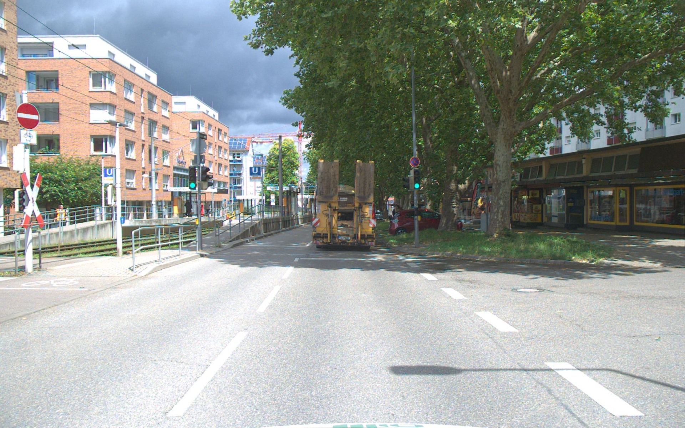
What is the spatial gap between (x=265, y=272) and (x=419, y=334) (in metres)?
8.01

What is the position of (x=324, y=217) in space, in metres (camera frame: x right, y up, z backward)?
(-0.91, -0.26, -22.65)

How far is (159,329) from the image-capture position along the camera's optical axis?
7533 millimetres

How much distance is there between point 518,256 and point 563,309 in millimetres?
9359

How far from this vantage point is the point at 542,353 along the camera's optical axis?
6243 millimetres

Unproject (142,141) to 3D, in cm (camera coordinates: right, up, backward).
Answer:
(-2153, 688, -6042)

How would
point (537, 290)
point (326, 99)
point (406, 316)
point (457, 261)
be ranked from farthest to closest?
point (326, 99), point (457, 261), point (537, 290), point (406, 316)

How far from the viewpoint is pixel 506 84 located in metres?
21.2

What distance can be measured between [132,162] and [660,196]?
47.5 m

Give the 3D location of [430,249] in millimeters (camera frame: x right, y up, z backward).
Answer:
(3042, -1369, -21372)

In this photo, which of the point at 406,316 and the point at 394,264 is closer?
the point at 406,316

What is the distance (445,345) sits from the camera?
6614 mm

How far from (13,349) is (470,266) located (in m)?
12.2

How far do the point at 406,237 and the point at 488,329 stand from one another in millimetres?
20248

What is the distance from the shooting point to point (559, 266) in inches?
630

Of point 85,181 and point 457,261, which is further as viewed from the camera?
point 85,181

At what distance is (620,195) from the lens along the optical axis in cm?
2676

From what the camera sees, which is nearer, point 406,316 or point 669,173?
point 406,316

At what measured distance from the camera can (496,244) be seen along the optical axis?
20.1m

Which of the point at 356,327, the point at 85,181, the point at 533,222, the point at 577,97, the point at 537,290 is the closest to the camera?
the point at 356,327

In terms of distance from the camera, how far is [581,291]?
10988 millimetres

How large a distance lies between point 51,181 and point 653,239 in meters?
37.2

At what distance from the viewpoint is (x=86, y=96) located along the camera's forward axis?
52.5 metres
